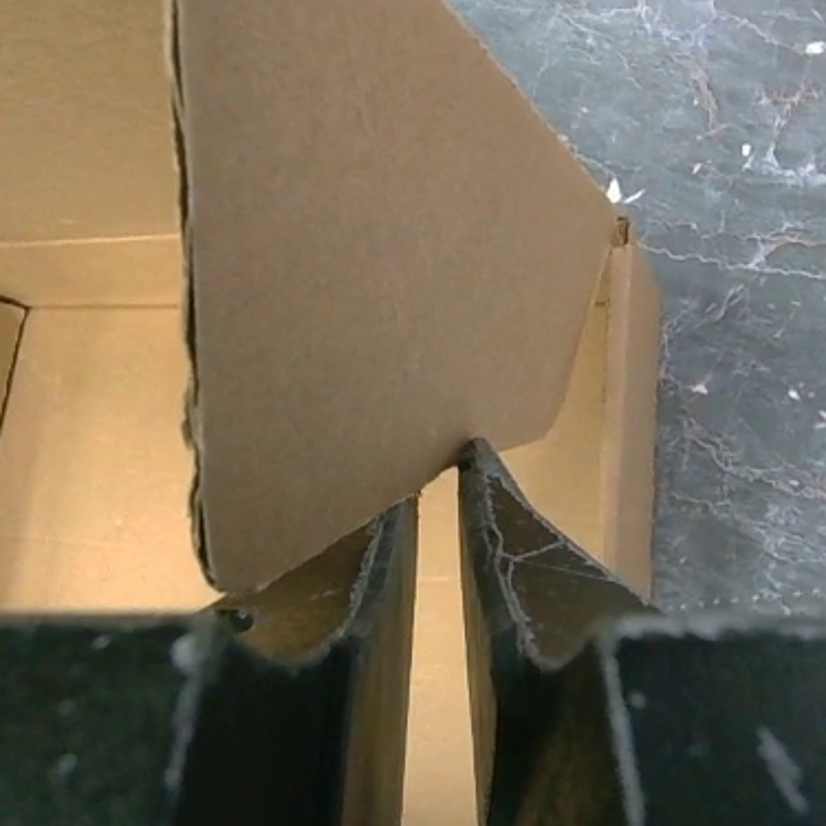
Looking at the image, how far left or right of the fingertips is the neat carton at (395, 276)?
Left 0.4cm.
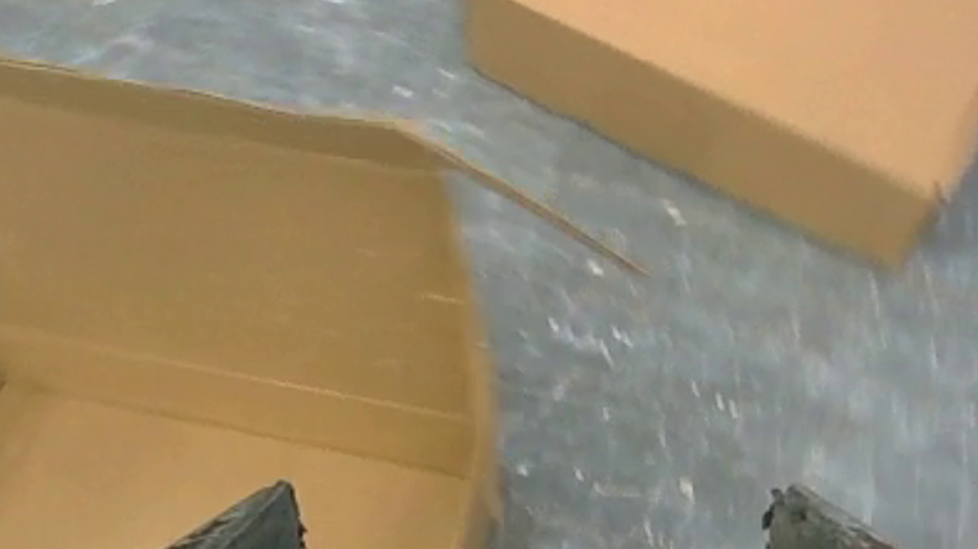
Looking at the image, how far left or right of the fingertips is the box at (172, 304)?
Left 12.6cm.
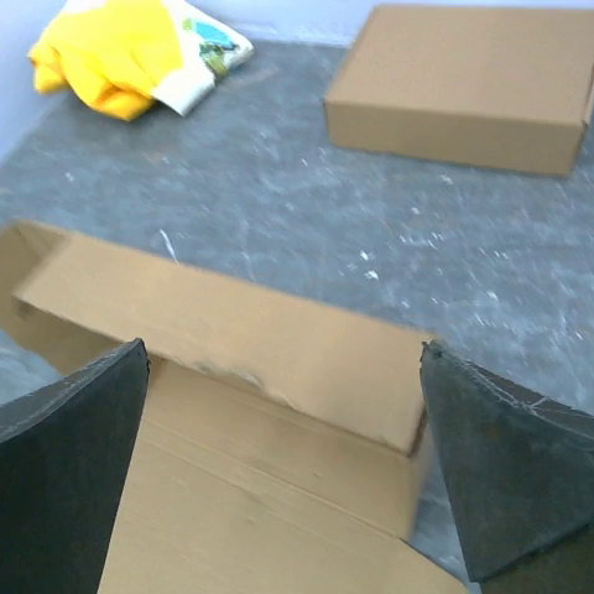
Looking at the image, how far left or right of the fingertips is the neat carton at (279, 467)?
Left 0.5cm.
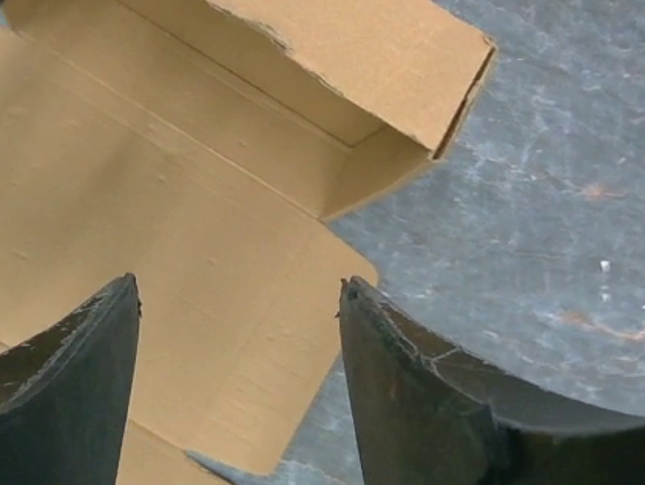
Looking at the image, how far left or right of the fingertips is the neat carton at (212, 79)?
Left 2.1cm.
